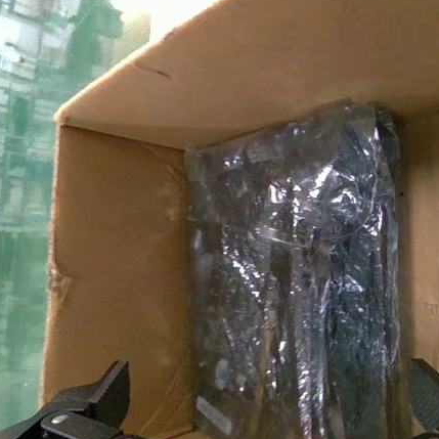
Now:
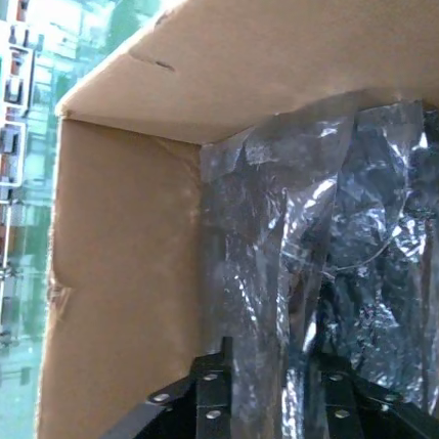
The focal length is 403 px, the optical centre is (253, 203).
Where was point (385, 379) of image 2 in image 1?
[355, 339]
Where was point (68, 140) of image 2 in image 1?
[65, 145]
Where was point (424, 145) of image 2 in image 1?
[377, 140]
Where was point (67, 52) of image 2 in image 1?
[24, 73]
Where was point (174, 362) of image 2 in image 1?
[162, 348]
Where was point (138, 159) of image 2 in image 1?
[128, 161]
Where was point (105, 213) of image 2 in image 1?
[100, 210]
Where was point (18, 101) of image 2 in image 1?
out of view
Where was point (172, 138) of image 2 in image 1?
[157, 143]
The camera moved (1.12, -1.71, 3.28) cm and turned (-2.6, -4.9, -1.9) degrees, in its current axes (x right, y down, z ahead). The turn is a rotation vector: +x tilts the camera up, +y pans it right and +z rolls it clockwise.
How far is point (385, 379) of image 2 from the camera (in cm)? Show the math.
Match in image 1: (355, 339)
Lens distortion: small
With the camera's turn undone = (355, 339) rotated by (2.6, 4.9, 1.9) degrees = (386, 326)
Disparity in y = 326 − 379 = -53 px
Pixels from centre = 326 − 203 = 123 px
Depth = (focal length × move down − pixels from centre × move ahead) / disparity = (403 × (-1.71) − 123 × 3.28) / (-53) = (-689.13 − 403.44) / (-53) = -1092.57 / (-53) = 20.6 cm
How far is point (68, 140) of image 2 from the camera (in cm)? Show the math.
Match in image 1: (65, 145)
Lens distortion: small
With the camera's turn undone = (65, 145) rotated by (2.6, 4.9, 1.9) degrees = (106, 123)
Disparity in x = 106 − 68 = 38 px
Pixels from centre = 106 − 253 = -147 px
Depth = (focal length × move right − pixels from centre × move ahead) / disparity = (403 × 1.12 − (-147) × 3.28) / 38 = (451.36 − (-482.16)) / 38 = 933.52 / 38 = 24.6 cm
